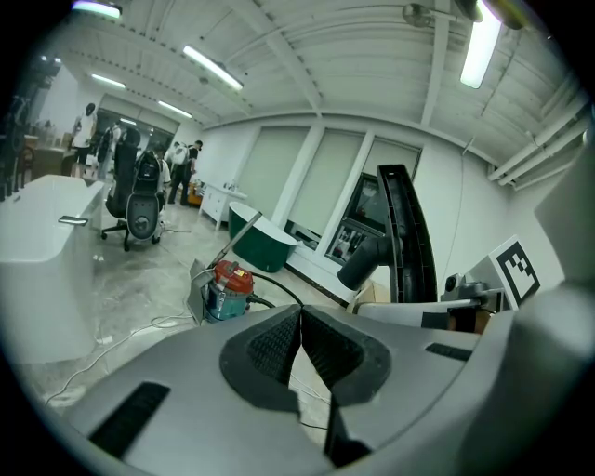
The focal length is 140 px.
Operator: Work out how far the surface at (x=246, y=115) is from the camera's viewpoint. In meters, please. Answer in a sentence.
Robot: Along the camera's viewing axis, the surface at (x=246, y=115) is 2.80 m out.
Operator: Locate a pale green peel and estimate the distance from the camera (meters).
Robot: This image doesn't seem to have a pale green peel in it.
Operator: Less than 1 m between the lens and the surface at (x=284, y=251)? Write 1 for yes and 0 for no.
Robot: 0
